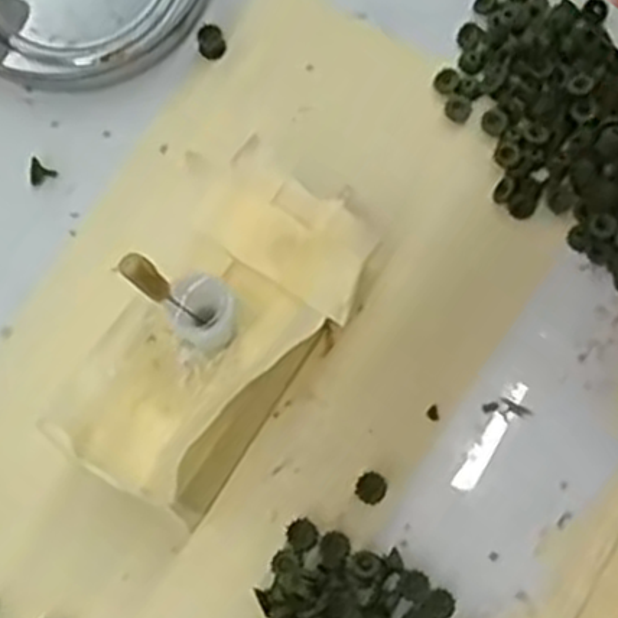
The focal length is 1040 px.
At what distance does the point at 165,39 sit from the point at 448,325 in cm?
11.3

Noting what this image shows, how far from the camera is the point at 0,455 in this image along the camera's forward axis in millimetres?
265

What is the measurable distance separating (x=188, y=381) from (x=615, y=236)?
11.5 cm

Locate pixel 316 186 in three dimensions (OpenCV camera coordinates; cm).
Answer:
(0.2, -3.2, 27.8)

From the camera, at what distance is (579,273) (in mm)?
266

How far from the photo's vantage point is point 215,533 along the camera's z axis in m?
0.25

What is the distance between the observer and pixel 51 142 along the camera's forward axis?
0.29 m

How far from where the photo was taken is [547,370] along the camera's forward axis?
260 millimetres

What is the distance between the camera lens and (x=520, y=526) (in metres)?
0.25

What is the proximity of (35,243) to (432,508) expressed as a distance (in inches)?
4.96

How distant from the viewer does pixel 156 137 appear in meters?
0.29

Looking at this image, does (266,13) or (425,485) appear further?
(266,13)

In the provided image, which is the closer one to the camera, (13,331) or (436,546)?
(436,546)

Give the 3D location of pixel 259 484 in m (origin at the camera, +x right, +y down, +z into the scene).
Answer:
(-0.012, 0.044, 0.256)

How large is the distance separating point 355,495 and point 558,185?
97mm

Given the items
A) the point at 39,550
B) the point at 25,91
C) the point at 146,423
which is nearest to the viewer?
the point at 146,423

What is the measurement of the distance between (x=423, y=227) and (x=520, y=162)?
31 millimetres

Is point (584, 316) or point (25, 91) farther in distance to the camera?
point (25, 91)

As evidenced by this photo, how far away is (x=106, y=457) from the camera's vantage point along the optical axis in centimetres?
22.8

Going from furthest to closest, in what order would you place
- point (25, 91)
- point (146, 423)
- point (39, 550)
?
1. point (25, 91)
2. point (39, 550)
3. point (146, 423)

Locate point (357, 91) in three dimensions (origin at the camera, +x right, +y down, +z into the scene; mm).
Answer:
(13, -58, 286)

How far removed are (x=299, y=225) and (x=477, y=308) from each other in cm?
5.5

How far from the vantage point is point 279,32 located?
29.5 centimetres
